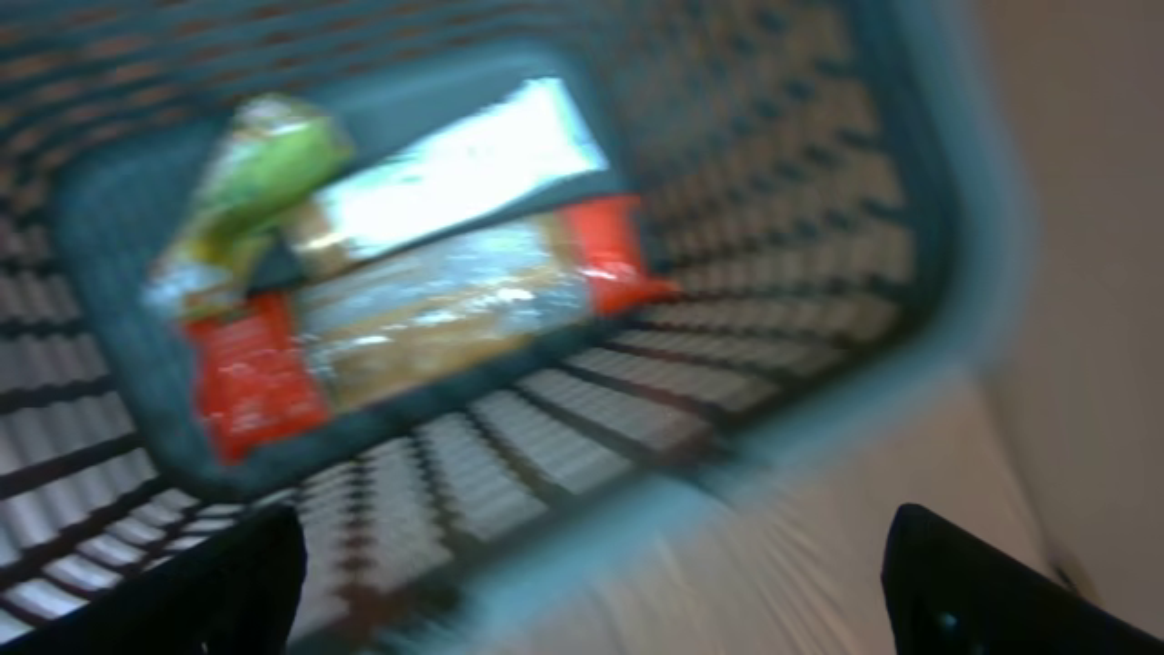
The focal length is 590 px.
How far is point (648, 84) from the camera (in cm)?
38.3
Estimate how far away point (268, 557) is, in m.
0.085
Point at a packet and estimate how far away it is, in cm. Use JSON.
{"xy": [333, 344], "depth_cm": 35.9}
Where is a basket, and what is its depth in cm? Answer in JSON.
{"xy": [750, 99], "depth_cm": 31.5}
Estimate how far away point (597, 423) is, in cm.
27.4
